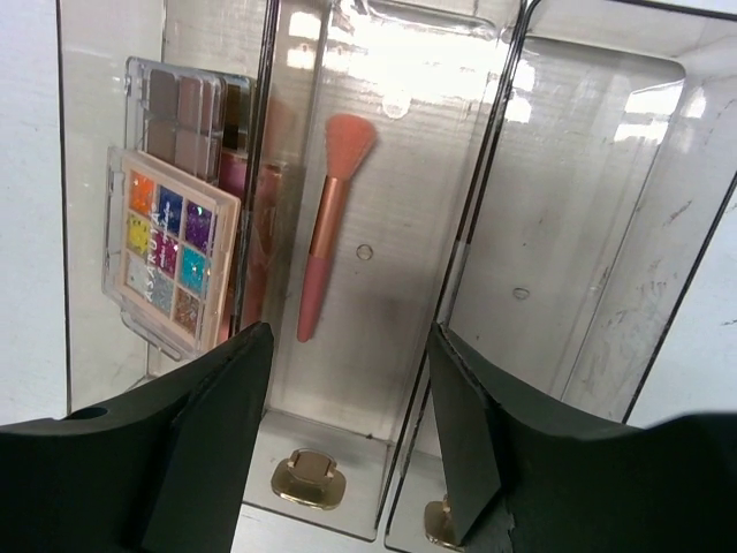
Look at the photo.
The distance from the fingertips to the multicoloured palette near (177, 221) is 8.8cm.
The pink-orange brush near (349, 133) sits 9.8cm from the gripper's fingertips.
